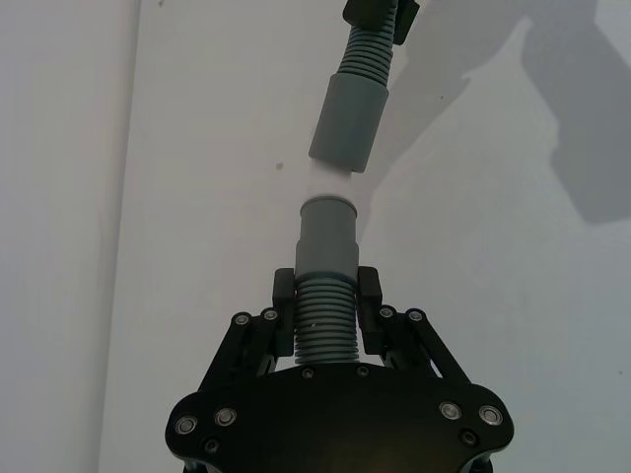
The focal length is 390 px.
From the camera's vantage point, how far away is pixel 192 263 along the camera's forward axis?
0.825ft

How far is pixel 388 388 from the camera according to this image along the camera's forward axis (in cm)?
11.2

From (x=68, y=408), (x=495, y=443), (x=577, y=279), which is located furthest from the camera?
(x=68, y=408)

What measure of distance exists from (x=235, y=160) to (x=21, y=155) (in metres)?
0.17

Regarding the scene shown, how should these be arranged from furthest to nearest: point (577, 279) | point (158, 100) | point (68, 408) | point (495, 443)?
1. point (158, 100)
2. point (68, 408)
3. point (577, 279)
4. point (495, 443)

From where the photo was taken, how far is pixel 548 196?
0.19 metres

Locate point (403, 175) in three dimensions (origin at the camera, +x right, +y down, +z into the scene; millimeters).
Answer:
(52, -36, 226)

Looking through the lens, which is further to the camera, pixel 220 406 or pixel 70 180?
pixel 70 180

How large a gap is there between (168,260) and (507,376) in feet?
0.69

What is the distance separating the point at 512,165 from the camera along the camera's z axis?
0.21 metres

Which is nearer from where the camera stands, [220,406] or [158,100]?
[220,406]

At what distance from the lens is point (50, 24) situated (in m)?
0.33

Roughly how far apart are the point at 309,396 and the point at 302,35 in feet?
0.94

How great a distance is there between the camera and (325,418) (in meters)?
0.10

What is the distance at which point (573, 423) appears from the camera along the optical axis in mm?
156

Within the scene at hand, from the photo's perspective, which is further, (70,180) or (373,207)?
(70,180)

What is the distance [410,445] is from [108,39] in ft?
1.48

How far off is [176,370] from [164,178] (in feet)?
0.47

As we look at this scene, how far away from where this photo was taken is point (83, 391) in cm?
24.2

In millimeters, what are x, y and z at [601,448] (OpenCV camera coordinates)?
(113, 83, 151)

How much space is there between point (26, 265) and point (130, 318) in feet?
0.31

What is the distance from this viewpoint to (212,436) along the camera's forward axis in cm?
9.8

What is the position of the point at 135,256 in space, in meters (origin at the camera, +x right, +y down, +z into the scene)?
(-0.125, 0.013, 0.270)
